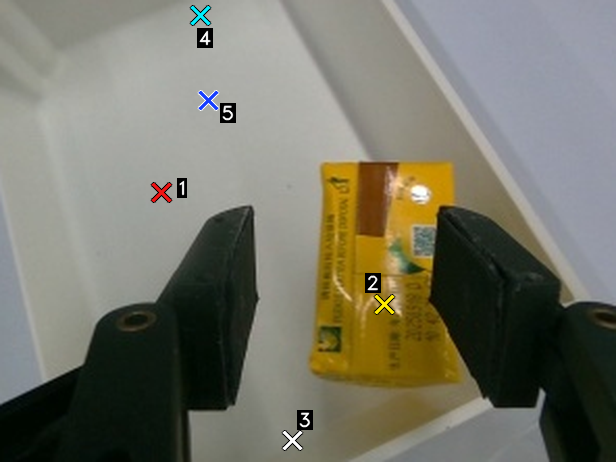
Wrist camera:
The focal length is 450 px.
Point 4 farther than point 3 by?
85 mm.
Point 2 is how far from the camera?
125 mm.
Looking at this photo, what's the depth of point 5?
273 mm.
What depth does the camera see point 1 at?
256 mm.
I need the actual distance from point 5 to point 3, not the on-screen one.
194 mm.
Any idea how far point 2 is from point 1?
172 mm.
